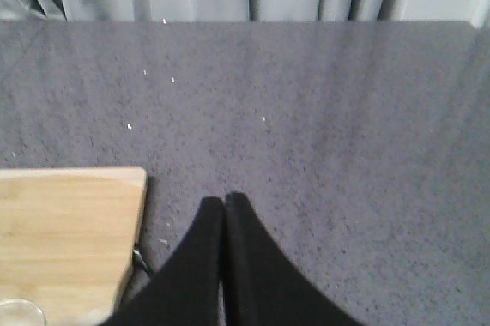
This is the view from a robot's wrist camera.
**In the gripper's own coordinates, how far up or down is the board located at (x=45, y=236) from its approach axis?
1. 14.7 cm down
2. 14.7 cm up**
1

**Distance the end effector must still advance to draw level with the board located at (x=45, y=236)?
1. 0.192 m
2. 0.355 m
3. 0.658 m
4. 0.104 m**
1

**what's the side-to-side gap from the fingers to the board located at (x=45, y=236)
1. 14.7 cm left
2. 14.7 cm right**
1

